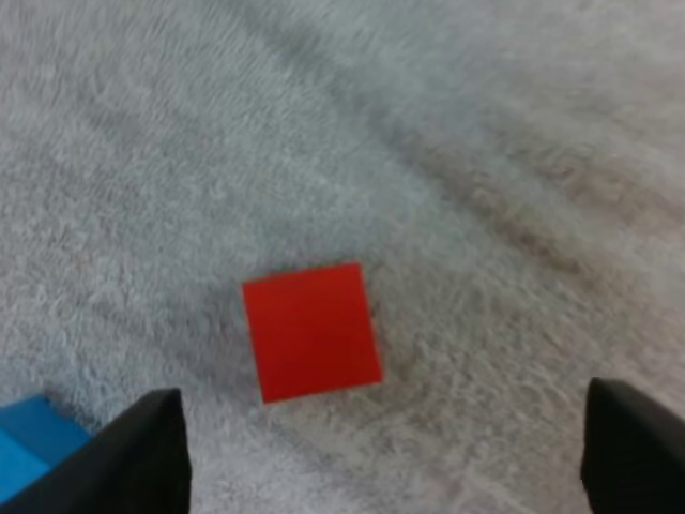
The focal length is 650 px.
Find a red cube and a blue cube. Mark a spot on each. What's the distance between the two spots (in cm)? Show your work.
Red cube: at (311, 333), depth: about 20.5 cm
Blue cube: at (32, 443), depth: about 20.6 cm
Offset in the image plane: about 9.4 cm
Depth offset = 20.6 - 20.5 = 0.1 cm
Total distance = sqrt(offset in the image plane^2 + depth offset^2) = sqrt(9.4^2 + 0.1^2) = 9.4 cm
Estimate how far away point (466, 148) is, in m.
0.248
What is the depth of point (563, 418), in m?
0.246
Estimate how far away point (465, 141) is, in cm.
24.8
